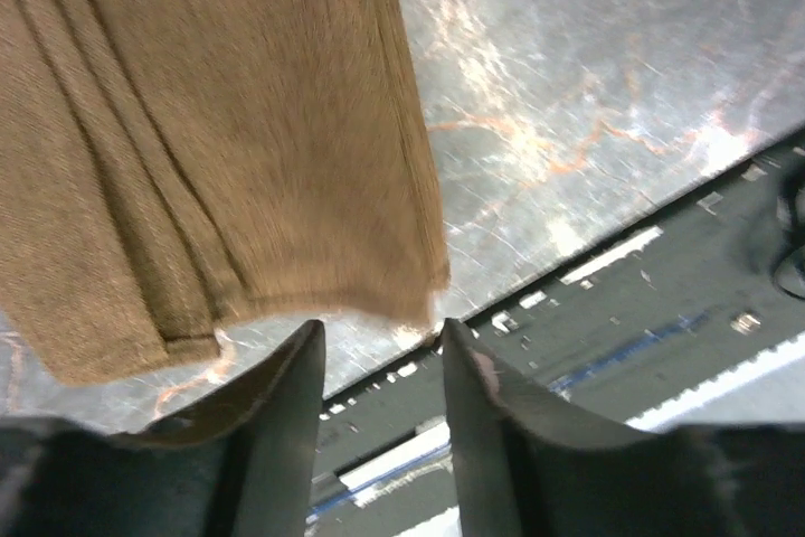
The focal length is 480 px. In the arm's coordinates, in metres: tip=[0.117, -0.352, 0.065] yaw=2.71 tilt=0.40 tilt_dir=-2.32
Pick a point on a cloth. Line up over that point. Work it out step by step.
Cloth: at (171, 178)
Going straight down, the gripper lands at: (366, 261)
Error right in the picture ≈ -0.065 m
Error up in the picture ≈ 0.037 m
Picture right, in the arm's axes = (cos(yaw), sin(yaw)) = (cos(2.71), sin(2.71)) = (-0.908, 0.418)
Picture up, in the arm's axes = (-sin(yaw), cos(yaw)) = (-0.418, -0.908)
Move = error right · picture right + error up · picture up = -0.065 · (-0.908, 0.418) + 0.037 · (-0.418, -0.908) = (0.044, -0.061) m
Goal = tip + move = (0.117, -0.352) + (0.044, -0.061) = (0.161, -0.413) m
Length of the move = √(0.044² + (-0.061)²) = 0.075 m
Lined up already (within 0.02 m)? 0.075 ≥ 0.02, so no
